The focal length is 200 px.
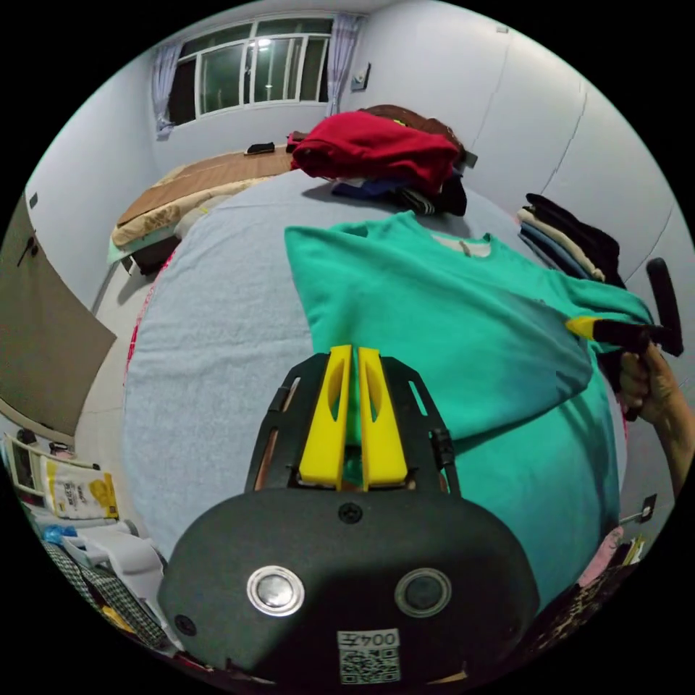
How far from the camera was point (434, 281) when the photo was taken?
25.0 centimetres

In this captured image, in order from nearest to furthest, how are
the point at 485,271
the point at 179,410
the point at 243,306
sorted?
the point at 179,410
the point at 243,306
the point at 485,271

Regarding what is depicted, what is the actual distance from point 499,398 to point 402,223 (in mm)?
330

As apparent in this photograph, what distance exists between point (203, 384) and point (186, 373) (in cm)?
2.8

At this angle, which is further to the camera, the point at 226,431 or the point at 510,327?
the point at 510,327

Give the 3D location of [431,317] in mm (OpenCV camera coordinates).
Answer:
(98, -45, 232)

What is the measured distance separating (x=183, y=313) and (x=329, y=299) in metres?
0.187

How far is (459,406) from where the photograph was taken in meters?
0.186

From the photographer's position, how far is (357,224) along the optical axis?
0.956ft

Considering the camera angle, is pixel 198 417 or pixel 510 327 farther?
pixel 510 327

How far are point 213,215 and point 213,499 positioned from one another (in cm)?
47.3

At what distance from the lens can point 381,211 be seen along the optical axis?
0.373m

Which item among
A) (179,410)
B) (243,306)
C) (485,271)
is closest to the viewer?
(179,410)

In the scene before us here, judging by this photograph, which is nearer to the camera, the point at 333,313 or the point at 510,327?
the point at 333,313

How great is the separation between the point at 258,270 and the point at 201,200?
1.484 meters

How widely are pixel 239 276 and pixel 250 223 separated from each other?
0.149 metres

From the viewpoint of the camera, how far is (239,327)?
20.6 centimetres

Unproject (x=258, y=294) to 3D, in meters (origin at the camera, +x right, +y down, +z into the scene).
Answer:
(-0.112, -0.074, 0.229)

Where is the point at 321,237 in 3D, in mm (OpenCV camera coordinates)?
(-37, -152, 237)

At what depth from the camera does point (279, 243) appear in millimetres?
277

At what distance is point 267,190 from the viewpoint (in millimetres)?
369

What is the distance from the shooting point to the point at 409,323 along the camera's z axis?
0.222m

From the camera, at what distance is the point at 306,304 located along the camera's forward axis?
0.700ft
